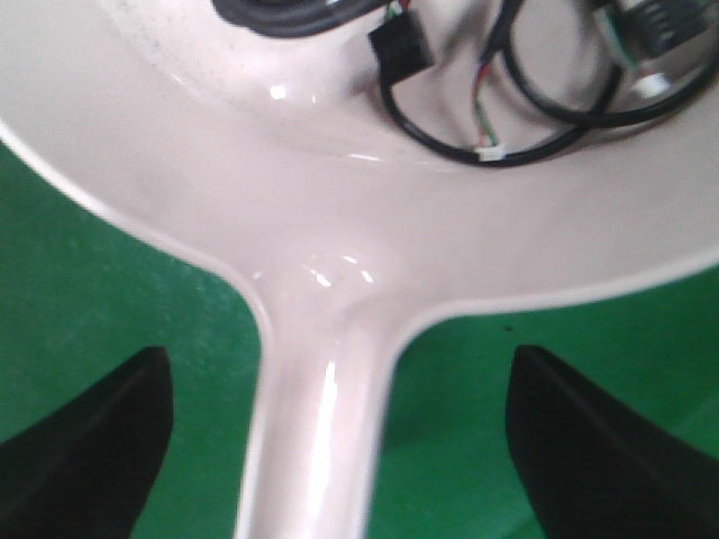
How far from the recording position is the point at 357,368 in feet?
0.406

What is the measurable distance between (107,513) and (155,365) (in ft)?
0.085

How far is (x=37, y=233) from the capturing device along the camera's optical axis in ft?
0.687

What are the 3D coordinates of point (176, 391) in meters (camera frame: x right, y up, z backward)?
(-0.068, -0.060, -0.227)

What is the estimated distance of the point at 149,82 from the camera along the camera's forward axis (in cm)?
16.5

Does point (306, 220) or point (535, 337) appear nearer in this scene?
point (306, 220)

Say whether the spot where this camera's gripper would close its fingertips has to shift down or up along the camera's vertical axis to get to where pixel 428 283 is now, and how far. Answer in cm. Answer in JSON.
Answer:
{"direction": "up", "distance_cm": 2.1}

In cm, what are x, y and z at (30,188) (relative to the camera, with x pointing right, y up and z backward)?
(-11.3, 2.0, -20.2)

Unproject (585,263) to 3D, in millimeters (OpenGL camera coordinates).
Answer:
(49, -4, -113)

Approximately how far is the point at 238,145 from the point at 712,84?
0.128 metres

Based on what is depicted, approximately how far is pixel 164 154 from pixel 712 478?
0.129 m

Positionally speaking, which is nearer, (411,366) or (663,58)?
(663,58)

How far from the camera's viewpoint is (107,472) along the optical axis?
0.283ft

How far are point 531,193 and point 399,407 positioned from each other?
4.18 inches

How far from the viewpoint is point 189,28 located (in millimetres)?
171

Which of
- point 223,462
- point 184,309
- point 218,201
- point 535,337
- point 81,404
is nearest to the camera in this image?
point 81,404

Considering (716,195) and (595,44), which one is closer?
(716,195)

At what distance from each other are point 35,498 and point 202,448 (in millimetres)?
181

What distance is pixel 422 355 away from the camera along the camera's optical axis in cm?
20.1

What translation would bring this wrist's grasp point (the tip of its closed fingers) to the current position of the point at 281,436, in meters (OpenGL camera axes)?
(-0.015, -0.015, -0.011)

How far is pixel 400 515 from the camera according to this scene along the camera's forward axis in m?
0.233

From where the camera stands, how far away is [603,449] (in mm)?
83

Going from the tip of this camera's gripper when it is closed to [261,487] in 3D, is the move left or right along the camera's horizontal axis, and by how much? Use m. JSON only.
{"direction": "left", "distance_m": 0.020}

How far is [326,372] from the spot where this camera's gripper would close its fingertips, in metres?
0.007

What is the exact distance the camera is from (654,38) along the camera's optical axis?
14.2 centimetres

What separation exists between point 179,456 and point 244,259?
0.498 ft

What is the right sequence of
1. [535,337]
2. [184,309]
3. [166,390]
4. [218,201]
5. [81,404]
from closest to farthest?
[81,404], [166,390], [218,201], [535,337], [184,309]
